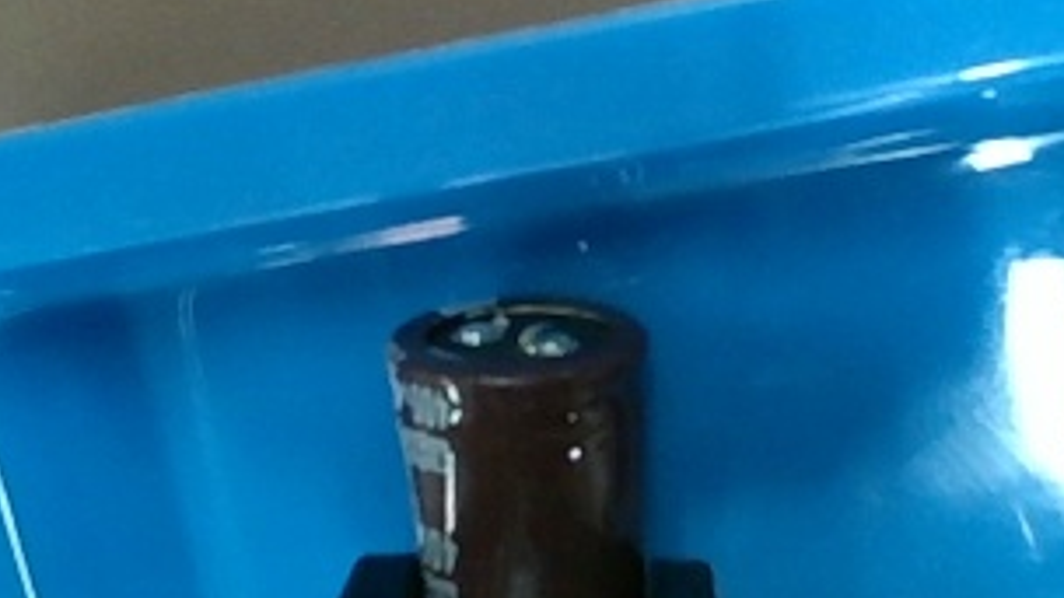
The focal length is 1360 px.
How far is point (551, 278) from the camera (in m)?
0.168
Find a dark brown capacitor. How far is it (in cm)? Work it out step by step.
Position in the image: (519, 389)
Edge pixels: (423, 590), (640, 588)
Apparent size = √((640 − 423)² + (590 − 588)²) = 217 px
Actual size ≈ 2.4 cm
Distance = focal length × actual size ÷ apparent size = 1360 × 2.4 ÷ 217 = 15.0 cm
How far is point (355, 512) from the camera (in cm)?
17.7
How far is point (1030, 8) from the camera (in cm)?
12.6
